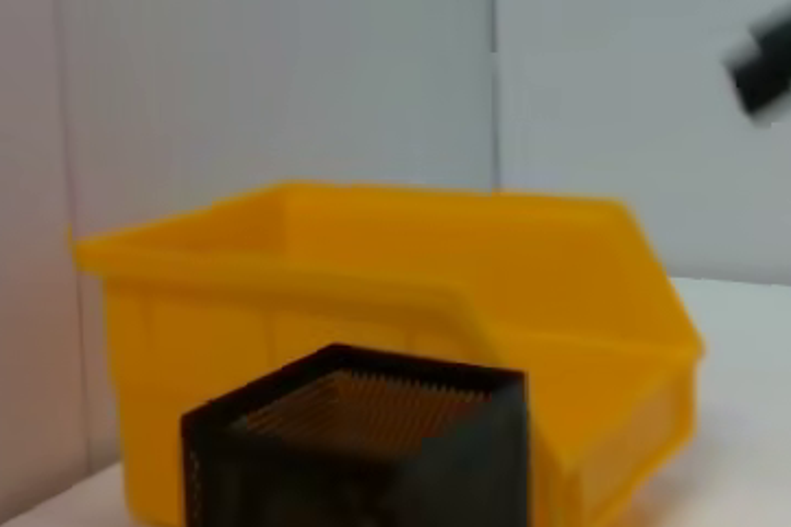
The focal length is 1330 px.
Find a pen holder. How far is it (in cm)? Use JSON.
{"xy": [357, 484], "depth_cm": 33.2}
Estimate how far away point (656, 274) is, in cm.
56.0
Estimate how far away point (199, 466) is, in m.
0.357
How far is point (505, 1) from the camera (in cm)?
95.6
